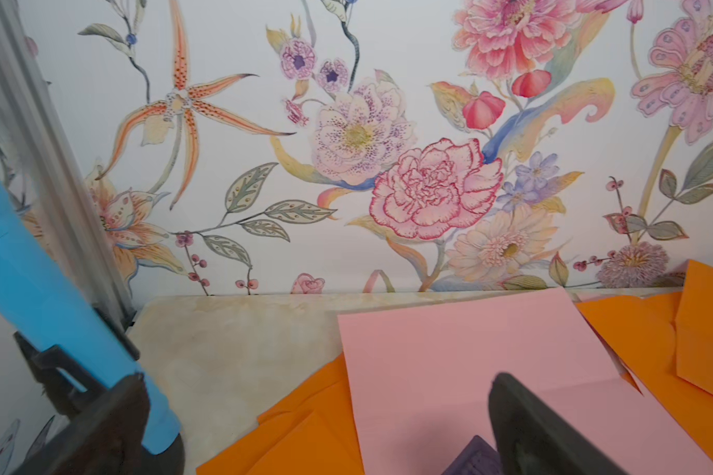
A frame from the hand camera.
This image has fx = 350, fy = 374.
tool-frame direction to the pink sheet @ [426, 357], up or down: Down.
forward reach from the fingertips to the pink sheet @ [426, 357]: 21 centimeters.
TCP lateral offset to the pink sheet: Right by 12 centimeters.
